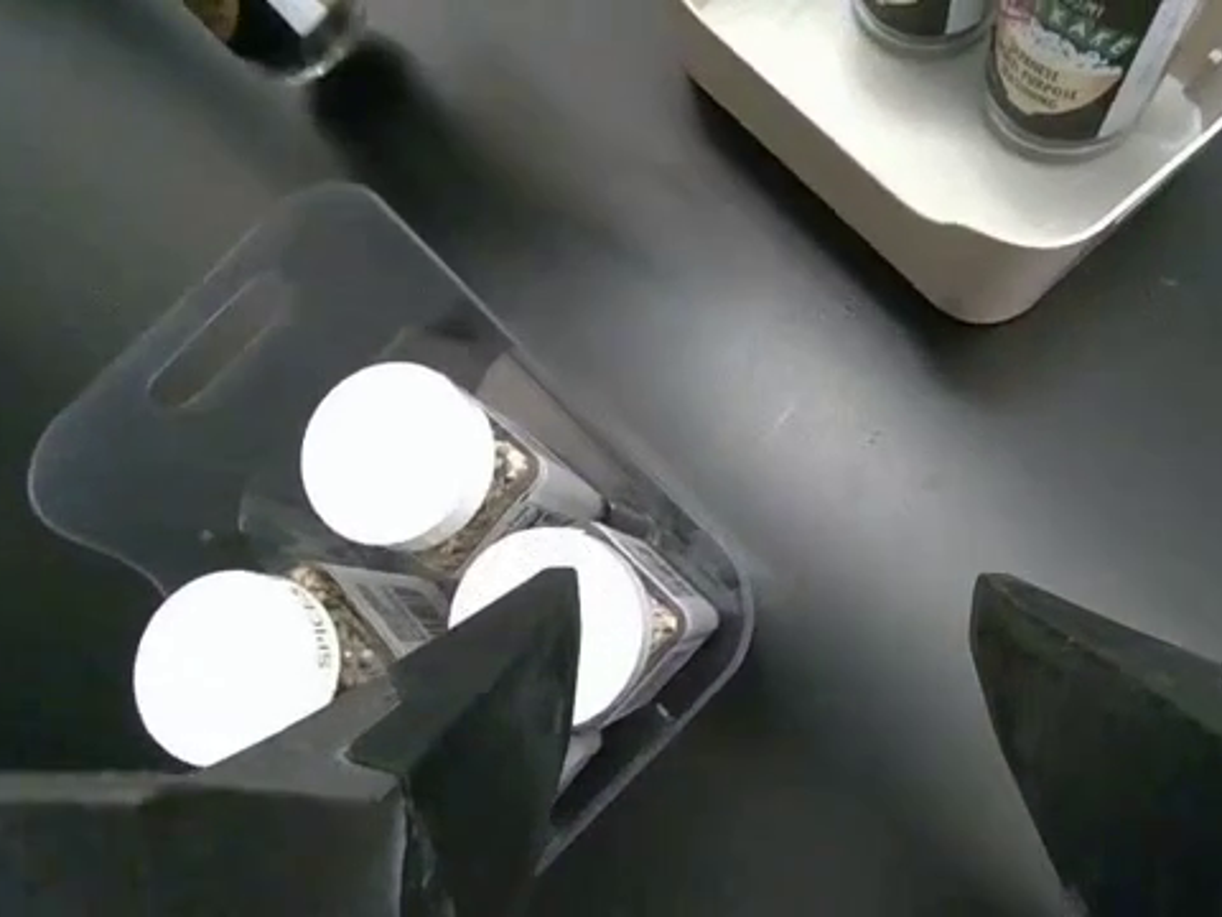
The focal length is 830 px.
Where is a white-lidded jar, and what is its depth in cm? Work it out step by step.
Location: (428, 480)
Edge pixels: (394, 550), (491, 416)
Span in pixels = √((491 - 394)² + (550 - 416)²) = 165 px
True span ≈ 3.9 cm
Depth = focal length · true span / span in pixels = 830 · 3.9 / 165 = 19.6 cm
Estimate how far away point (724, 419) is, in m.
0.300
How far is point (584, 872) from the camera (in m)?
0.276
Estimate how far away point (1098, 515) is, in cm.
27.2
